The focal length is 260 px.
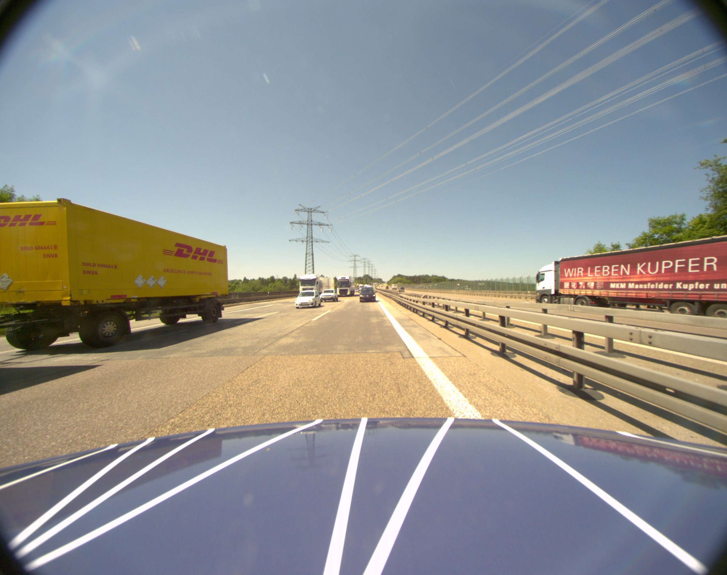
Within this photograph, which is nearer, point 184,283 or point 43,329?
point 43,329

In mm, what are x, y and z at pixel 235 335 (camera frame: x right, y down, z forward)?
(-4944, 1706, 9770)

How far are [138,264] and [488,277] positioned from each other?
55.7m

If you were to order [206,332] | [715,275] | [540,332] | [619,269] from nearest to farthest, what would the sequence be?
[540,332] → [206,332] → [715,275] → [619,269]

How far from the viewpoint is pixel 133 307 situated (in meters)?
8.96

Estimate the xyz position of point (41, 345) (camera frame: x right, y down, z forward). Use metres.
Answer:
(-9.67, 1.64, 7.63)

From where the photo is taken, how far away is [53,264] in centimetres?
656

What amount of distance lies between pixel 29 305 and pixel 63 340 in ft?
7.63

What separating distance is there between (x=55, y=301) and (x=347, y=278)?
42.1 metres

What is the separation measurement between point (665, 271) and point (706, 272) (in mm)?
1677

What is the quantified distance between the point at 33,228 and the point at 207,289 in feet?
19.5

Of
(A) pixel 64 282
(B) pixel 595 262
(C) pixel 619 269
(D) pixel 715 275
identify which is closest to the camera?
(A) pixel 64 282

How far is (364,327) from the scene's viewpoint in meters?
10.7

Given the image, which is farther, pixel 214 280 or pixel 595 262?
pixel 595 262

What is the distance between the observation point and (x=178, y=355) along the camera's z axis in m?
6.87

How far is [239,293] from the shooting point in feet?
105

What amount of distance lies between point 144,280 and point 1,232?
120 inches

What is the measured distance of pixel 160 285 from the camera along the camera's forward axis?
9417mm

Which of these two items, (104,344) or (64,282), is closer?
(64,282)

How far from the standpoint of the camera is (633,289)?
14839 mm

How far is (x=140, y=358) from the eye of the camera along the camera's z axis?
6654 mm

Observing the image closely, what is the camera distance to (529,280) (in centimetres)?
3910

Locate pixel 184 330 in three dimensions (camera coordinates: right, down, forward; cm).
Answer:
(-796, 178, 1131)
